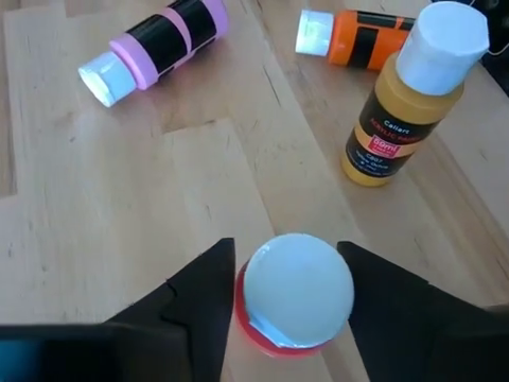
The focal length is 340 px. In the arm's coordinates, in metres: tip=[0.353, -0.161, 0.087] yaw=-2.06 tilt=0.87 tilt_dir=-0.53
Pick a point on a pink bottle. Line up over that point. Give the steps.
Pink bottle: at (157, 47)
Where the gripper would land: (287, 254)
Gap right in the image: about -0.068 m
Gap up in the image: about 0.141 m
Image right, in the arm's axes = (cos(yaw), sin(yaw)) = (cos(-2.06), sin(-2.06)) = (-0.470, -0.883)
Image up, in the arm's axes = (-sin(yaw), cos(yaw)) = (0.883, -0.470)
Move = gap right * image right + gap up * image up = -0.068 * (-0.470, -0.883) + 0.141 * (0.883, -0.470) = (0.156, -0.006) m
Goal = tip + move = (0.353, -0.161) + (0.156, -0.006) = (0.509, -0.167) m
Distance to move = sqrt(0.156^2 + (-0.006)^2) = 0.156 m
Lined up before the move (within 0.02 m)? 0.156 >= 0.02, so no
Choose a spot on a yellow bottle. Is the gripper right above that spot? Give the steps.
Yellow bottle: at (407, 117)
Where the gripper would land: (287, 254)
Gap right in the image: about 0.053 m
Gap up in the image: about 0.061 m
Image right, in the arm's axes = (cos(yaw), sin(yaw)) = (cos(-2.06), sin(-2.06)) = (-0.470, -0.883)
Image up, in the arm's axes = (-sin(yaw), cos(yaw)) = (0.883, -0.470)
Move = gap right * image right + gap up * image up = 0.053 * (-0.470, -0.883) + 0.061 * (0.883, -0.470) = (0.029, -0.075) m
Goal = tip + move = (0.353, -0.161) + (0.029, -0.075) = (0.382, -0.236) m
Distance to move = sqrt(0.029^2 + (-0.075)^2) = 0.080 m
Lined up (within 0.02 m)? 0.080 >= 0.02, so no
